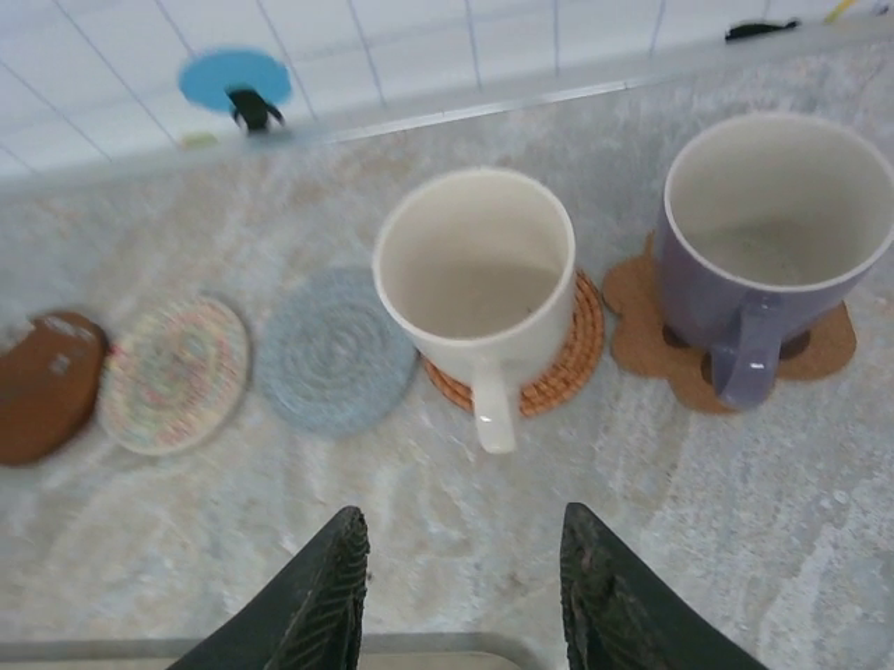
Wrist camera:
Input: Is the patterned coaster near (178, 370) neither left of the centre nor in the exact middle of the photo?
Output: No.
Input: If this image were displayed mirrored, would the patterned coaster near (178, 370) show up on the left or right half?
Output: Right.
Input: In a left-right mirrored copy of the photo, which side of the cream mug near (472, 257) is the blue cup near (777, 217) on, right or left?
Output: Left.
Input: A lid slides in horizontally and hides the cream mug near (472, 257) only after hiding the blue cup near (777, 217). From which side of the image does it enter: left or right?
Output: Right.
